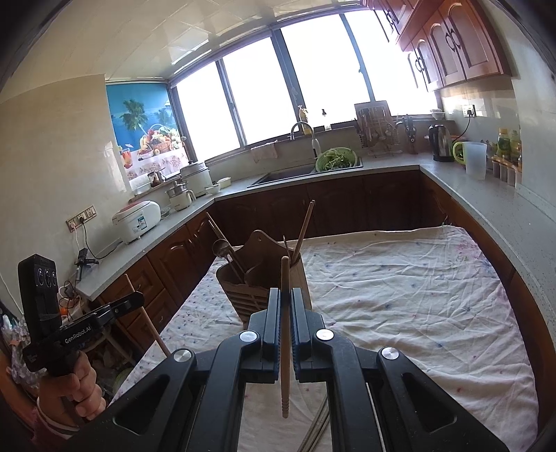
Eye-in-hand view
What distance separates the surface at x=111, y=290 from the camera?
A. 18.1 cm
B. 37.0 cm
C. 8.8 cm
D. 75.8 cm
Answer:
D
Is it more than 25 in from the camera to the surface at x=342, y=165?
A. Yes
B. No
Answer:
A
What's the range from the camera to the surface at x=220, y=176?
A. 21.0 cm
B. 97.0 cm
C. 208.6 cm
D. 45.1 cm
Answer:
C
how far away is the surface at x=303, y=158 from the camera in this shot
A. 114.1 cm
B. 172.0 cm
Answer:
B
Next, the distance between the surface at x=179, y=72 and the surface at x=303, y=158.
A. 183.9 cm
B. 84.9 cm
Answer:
A
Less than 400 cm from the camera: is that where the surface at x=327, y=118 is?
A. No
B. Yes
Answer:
B
